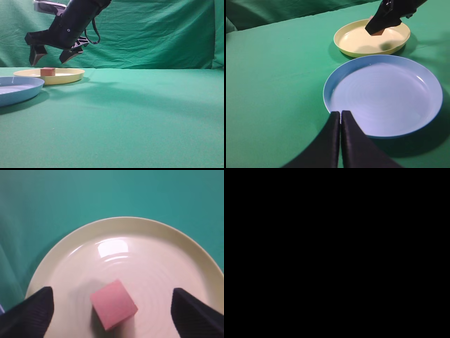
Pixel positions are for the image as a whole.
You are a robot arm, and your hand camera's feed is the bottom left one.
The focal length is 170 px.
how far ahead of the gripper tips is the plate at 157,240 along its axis About 8.9 centimetres.
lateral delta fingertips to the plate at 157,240 Right 5.8 centimetres.
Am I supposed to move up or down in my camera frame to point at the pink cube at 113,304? Down.
